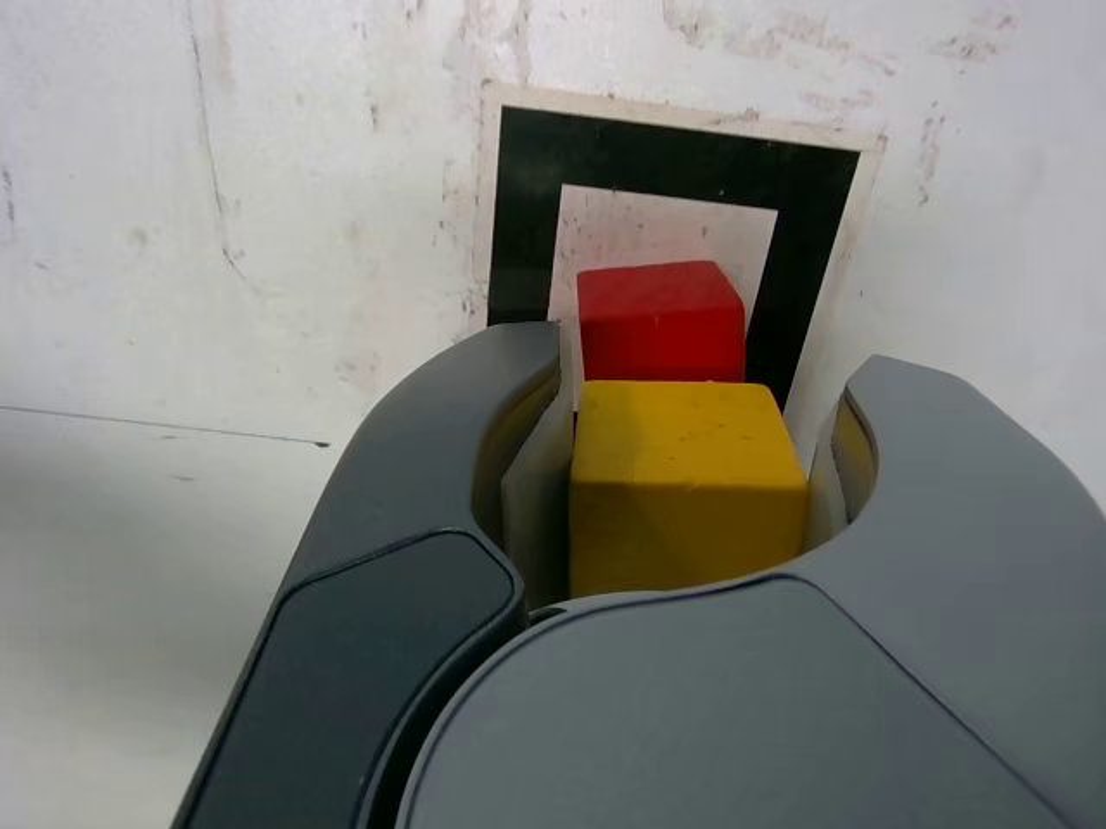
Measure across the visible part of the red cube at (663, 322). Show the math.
Real size ~ 4.0 cm
Edge pixels: (579, 322), (745, 322)
Size in pixels = 745 - 579 = 166 px
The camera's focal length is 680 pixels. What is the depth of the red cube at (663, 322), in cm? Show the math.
Depth = focal length * real size / size in pixels = 680 * 4.0 / 166 = 16.4 cm
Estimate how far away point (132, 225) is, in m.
0.193
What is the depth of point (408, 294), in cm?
20.1
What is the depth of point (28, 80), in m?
0.175
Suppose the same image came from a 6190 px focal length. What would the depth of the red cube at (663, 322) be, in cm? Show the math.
Depth = focal length * real size / size in pixels = 6190 * 4.0 / 166 = 149.2 cm
